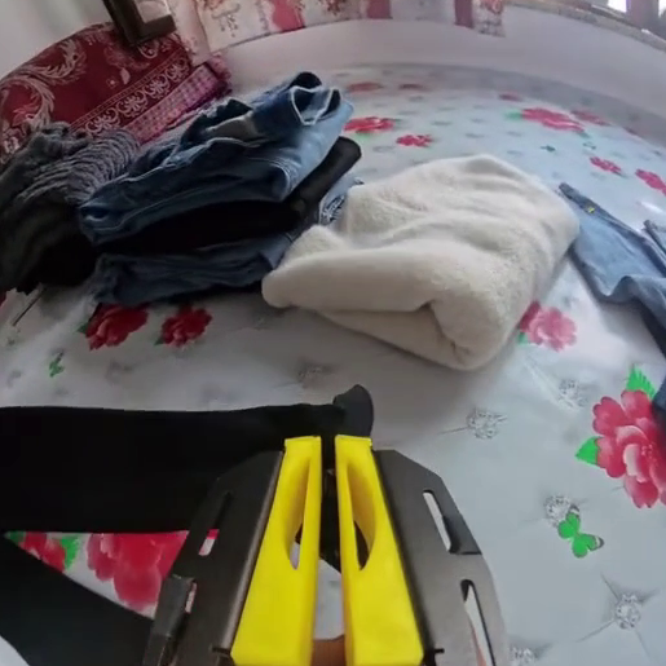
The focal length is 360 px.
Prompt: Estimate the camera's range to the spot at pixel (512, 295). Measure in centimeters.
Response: 36.2 cm

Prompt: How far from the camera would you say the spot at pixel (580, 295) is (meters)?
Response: 0.478 m

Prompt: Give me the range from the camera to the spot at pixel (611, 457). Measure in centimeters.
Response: 32.0 cm

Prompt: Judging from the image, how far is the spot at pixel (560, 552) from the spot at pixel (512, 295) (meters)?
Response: 0.262 m

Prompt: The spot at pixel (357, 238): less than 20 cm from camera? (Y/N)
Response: N

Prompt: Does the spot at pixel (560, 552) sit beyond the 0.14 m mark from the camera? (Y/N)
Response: Y

